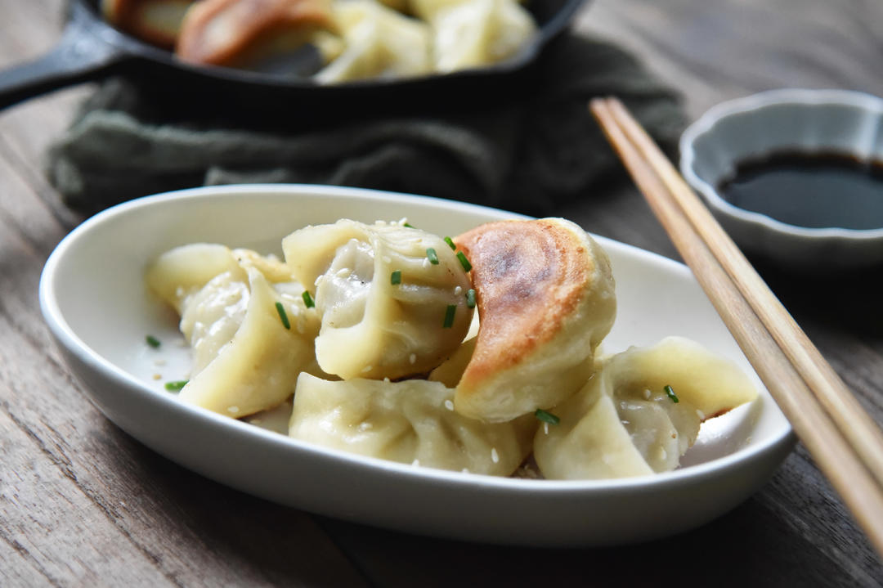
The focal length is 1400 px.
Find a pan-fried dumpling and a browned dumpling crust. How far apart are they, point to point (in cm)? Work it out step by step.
Pan-fried dumpling: pixel (405, 424), depth ≈ 41.9 cm
Browned dumpling crust: pixel (533, 315), depth ≈ 39.9 cm
Difference in the image plane ≈ 5.0 cm
Depth difference = 41.9 - 39.9 = 2.0 cm
Total distance = √(difference in the image plane² + depth difference²) = √(5.0² + 2.0²) = 5.4 cm
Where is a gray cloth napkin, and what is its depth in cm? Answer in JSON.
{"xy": [374, 148], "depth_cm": 62.1}
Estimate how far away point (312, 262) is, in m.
0.45
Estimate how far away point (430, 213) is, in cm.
50.6
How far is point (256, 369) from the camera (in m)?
0.44
